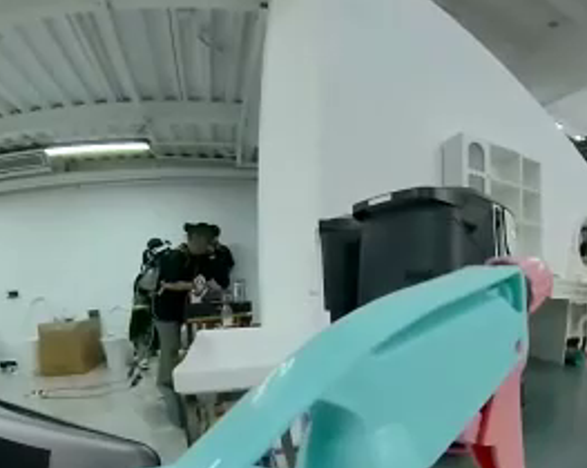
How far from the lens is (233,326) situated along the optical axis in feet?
6.06

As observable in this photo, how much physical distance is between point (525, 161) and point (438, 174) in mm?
907

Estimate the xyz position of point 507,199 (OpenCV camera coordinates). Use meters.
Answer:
(1.711, -0.376, 2.485)

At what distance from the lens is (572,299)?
199.5 centimetres

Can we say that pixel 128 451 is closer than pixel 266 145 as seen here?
Yes

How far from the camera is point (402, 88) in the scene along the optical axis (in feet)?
8.28

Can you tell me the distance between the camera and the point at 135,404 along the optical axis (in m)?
2.68

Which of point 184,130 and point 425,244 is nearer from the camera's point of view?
point 425,244

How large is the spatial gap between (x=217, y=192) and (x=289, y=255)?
145.21 inches

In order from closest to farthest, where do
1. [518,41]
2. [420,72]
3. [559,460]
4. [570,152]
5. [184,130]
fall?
[559,460] < [420,72] < [570,152] < [184,130] < [518,41]

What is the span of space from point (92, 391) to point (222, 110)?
122.18 inches

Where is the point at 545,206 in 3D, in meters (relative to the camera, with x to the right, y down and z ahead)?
(2.336, -0.411, 2.734)

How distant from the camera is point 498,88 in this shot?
2.87 metres

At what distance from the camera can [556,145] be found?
2979mm

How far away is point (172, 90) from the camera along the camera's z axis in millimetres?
3355

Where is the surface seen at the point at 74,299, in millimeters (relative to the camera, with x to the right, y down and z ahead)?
(-2969, 709, 4321)

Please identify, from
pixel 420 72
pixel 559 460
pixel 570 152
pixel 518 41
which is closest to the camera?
pixel 559 460

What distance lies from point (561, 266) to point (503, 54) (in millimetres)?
4650

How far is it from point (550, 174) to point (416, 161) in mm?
1599

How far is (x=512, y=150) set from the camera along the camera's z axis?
101.08 inches

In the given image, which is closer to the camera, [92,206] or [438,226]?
[438,226]

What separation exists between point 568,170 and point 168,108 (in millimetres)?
4134

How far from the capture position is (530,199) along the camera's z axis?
256.1 centimetres
